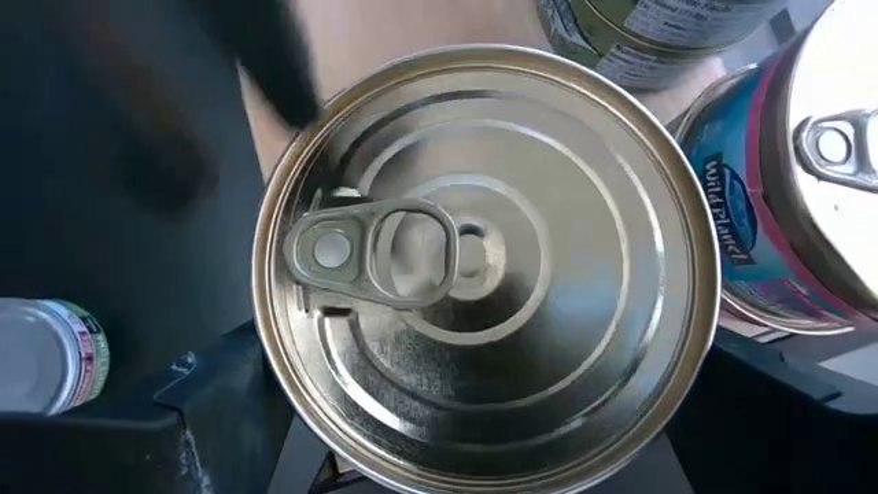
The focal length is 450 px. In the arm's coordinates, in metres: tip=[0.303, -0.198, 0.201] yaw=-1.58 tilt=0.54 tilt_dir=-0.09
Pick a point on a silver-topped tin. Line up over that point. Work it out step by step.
Silver-topped tin: at (473, 261)
Spot straight below the gripper: (480, 323)
Error right in the picture ≈ -0.004 m
Error up in the picture ≈ 0.012 m
Picture right, in the arm's axes = (cos(yaw), sin(yaw)) = (cos(-1.58), sin(-1.58)) = (-0.009, -1.000)
Picture up, in the arm's axes = (-sin(yaw), cos(yaw)) = (1.000, -0.009)
Move = error right · picture right + error up · picture up = -0.004 · (-0.009, -1.000) + 0.012 · (1.000, -0.009) = (0.012, 0.004) m
Goal = tip + move = (0.303, -0.198) + (0.012, 0.004) = (0.315, -0.194) m
Length of the move = √(0.012² + 0.004²) = 0.013 m
Lined up before the move (within 0.02 m)? 0.013 < 0.02, so yes
